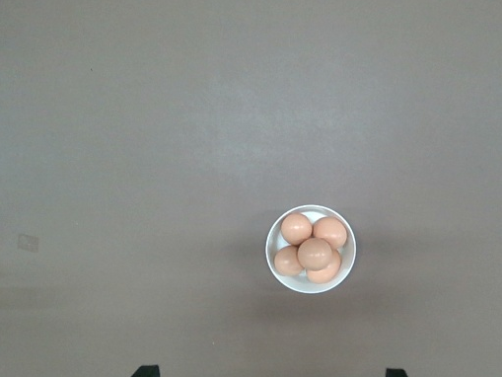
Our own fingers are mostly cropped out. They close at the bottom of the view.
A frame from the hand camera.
Operator: How far must the arm move sideways so the gripper is aligned with the bowl located at 310,248, in mm?
Robot: right 25 millimetres
Operator: vertical offset, wrist-cam image, gripper line to the bowl located at 310,248
Use mm.
Robot: up 8 millimetres
Operator: How far is the bowl located at 310,248 beyond where the jaws currently end, along the gripper axis, in mm?
Robot: roughly 327 millimetres
